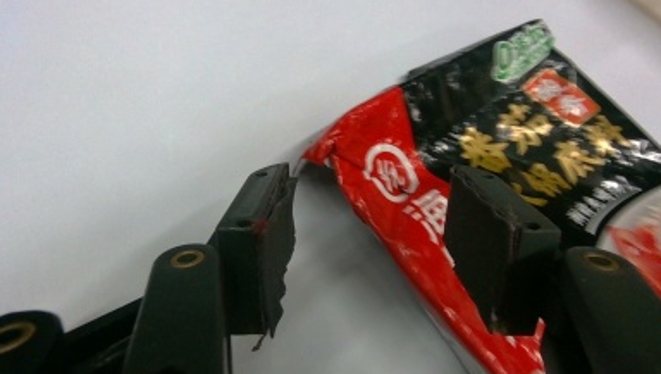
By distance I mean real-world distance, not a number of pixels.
What distance separates the spot at pixel (x=646, y=226) from the spot at pixel (x=250, y=47)?
=> 7.6 inches
Which lies at the greater depth: the spot at pixel (x=250, y=47) or the spot at pixel (x=28, y=173)?
=> the spot at pixel (x=250, y=47)
How do the spot at pixel (x=589, y=23) and the spot at pixel (x=646, y=226) compare, which is closer to the camera?
=> the spot at pixel (x=646, y=226)
Is the camera closer to the spot at pixel (x=341, y=43) than to the spot at pixel (x=197, y=135)? Reply YES or NO.
=> NO
Range to the spot at pixel (x=355, y=226)?
=> 6.2 inches
